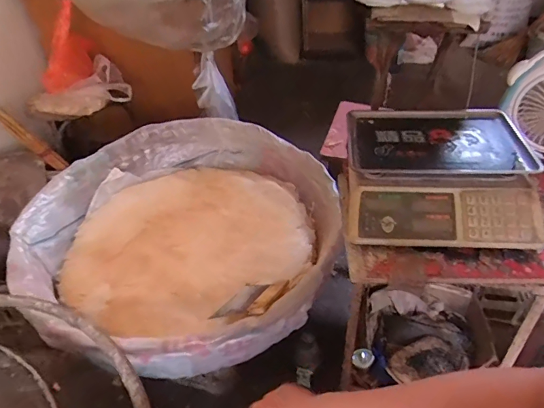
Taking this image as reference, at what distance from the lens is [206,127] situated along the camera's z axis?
4.316ft

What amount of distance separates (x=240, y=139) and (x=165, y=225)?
35.3cm

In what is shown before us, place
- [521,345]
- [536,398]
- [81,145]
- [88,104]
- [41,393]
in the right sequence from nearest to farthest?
[536,398] < [41,393] < [521,345] < [88,104] < [81,145]

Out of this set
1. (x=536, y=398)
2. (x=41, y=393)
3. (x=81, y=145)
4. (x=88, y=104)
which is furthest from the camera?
(x=81, y=145)

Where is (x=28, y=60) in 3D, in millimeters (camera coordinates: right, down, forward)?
(-896, -532, 1632)

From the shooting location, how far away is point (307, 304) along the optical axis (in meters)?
0.870

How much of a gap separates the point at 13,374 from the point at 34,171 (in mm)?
1090

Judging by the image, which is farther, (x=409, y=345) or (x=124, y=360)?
(x=409, y=345)

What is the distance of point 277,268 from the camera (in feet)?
3.347

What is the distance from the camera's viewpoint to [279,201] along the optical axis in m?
1.177

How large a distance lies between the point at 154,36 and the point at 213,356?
50.24 inches

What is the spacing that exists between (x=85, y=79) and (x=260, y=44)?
1.225 metres

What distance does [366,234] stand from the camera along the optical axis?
0.717 m

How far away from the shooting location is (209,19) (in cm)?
159.7

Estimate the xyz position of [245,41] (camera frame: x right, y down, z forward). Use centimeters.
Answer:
(-15.8, -97.8, 255.7)

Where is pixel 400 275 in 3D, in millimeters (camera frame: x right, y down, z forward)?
(212, 119, 686)

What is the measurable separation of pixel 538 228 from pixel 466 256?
0.132 metres

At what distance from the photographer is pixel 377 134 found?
851 mm

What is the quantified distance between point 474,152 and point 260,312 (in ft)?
1.652

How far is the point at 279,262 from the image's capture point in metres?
1.035

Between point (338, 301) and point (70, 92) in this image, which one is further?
point (70, 92)

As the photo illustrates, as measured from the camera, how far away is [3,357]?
2.084 feet

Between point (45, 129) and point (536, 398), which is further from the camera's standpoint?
point (45, 129)
